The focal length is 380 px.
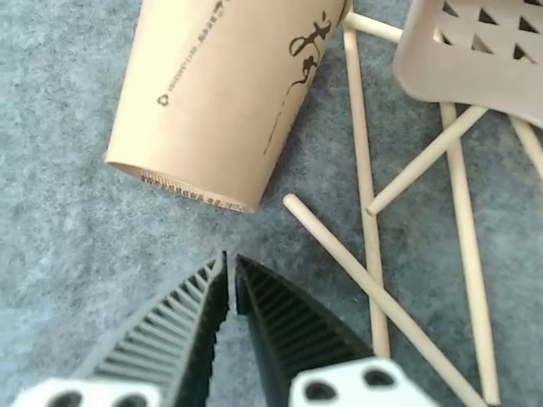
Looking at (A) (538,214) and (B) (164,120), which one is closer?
(B) (164,120)

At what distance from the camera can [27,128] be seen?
0.572ft

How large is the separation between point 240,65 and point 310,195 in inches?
2.41

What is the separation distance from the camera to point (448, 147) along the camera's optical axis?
0.154m

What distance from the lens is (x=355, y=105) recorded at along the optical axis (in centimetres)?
16.2

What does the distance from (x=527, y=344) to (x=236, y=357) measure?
0.340ft

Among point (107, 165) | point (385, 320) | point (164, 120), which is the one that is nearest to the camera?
point (164, 120)

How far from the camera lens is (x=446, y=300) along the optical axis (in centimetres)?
14.1

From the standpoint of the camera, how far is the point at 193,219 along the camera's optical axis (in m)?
0.154

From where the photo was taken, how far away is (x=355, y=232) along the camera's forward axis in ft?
0.491

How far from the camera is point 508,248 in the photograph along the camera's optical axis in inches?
5.69

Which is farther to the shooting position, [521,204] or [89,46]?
[89,46]

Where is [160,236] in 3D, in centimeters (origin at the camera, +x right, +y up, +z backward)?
(-4.4, -1.3, -15.3)

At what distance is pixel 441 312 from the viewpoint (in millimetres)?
140

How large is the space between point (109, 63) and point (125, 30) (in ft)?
0.061

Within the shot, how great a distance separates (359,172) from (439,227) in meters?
0.037

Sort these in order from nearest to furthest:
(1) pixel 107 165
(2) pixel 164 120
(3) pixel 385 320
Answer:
(2) pixel 164 120, (3) pixel 385 320, (1) pixel 107 165

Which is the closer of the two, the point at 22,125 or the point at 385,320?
the point at 385,320

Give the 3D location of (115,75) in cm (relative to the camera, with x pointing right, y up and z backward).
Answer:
(-7.2, 6.0, -17.8)

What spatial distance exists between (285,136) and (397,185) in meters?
0.050

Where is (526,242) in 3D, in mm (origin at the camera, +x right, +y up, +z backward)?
(96, -14, -144)

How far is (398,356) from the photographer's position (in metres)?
0.138

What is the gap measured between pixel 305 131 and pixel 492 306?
9.8cm
